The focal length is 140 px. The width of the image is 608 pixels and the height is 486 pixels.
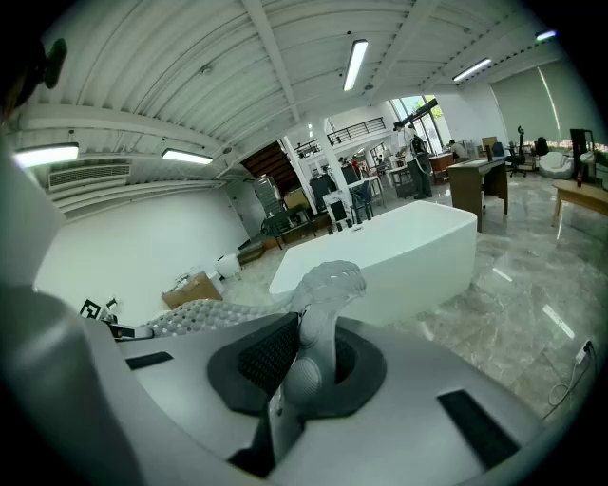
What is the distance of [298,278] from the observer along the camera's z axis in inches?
36.12

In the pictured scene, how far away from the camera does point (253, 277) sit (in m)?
2.705

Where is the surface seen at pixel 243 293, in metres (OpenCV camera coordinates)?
(-0.963, 0.900, 2.220)

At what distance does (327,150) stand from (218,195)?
3676 millimetres

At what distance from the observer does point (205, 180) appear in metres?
3.314

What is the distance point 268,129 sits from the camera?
9.745 feet

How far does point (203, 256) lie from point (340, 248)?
334.4cm

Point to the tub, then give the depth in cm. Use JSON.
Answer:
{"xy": [389, 252], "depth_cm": 73.1}

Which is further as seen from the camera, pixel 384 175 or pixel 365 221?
pixel 384 175

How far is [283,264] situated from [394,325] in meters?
0.989

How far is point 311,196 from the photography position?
149.68 inches

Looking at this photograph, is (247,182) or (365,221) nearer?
(365,221)

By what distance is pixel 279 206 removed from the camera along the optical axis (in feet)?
12.848

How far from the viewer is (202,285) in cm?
202.4

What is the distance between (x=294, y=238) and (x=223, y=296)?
7.315ft

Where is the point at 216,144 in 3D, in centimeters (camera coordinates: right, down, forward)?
(-173.4, -194.7, 234.5)

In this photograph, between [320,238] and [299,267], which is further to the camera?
[320,238]

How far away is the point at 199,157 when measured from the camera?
209.1cm
